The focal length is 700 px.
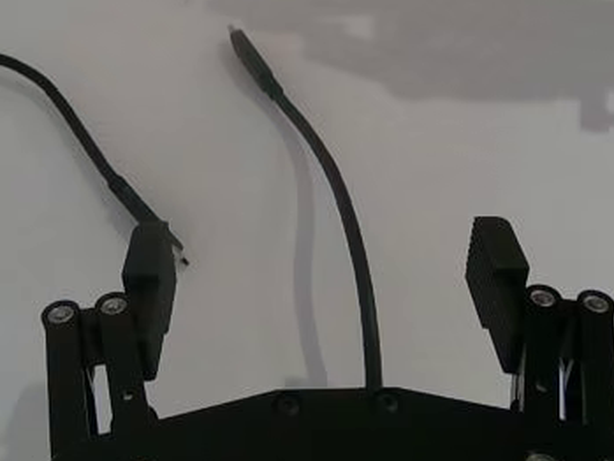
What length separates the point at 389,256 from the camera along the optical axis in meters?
0.236

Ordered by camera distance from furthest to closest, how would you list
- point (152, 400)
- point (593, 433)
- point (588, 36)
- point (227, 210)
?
point (588, 36), point (227, 210), point (152, 400), point (593, 433)

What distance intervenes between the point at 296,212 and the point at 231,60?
81mm

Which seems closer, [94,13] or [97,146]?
[97,146]

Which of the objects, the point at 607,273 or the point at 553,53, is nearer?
the point at 607,273

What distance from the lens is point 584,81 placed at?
27.2 centimetres

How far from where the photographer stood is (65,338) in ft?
0.471

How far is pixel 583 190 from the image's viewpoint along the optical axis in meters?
0.247

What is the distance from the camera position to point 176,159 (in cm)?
26.0

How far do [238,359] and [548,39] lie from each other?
183mm

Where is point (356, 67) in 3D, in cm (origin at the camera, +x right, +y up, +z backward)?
(2.0, 6.7, -28.2)

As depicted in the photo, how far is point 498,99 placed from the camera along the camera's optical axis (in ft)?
0.883

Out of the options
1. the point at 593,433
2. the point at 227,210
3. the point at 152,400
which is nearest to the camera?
the point at 593,433

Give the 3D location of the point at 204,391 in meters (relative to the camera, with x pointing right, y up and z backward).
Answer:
(-0.031, -0.048, -0.212)

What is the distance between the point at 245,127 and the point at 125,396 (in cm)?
15.2

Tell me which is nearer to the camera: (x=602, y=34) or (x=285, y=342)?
(x=285, y=342)

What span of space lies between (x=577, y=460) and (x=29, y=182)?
21.2 centimetres

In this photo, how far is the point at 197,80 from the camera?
281 millimetres

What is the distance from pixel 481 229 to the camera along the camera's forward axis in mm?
168

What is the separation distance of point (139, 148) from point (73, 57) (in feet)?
0.206

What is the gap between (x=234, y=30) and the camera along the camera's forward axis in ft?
0.956

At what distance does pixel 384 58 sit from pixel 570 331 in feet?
0.549

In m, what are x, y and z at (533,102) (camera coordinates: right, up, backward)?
(0.088, 0.050, -0.267)
